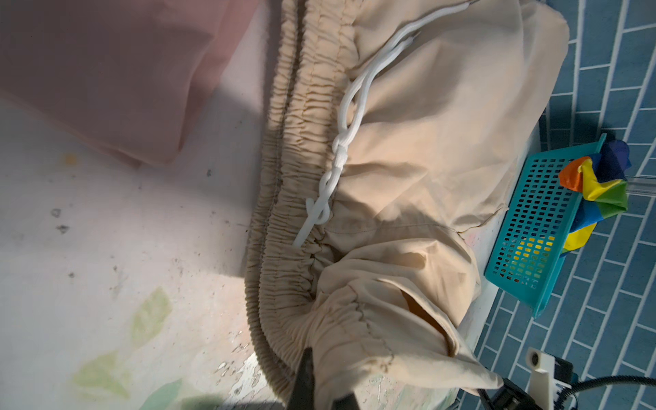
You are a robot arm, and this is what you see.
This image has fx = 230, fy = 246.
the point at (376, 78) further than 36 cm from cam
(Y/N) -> N
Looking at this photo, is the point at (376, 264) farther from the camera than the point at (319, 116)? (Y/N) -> Y
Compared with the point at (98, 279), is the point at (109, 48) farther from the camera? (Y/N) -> N
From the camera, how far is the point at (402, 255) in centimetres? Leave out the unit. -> 20.3
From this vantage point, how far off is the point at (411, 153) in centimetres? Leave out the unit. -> 17.3
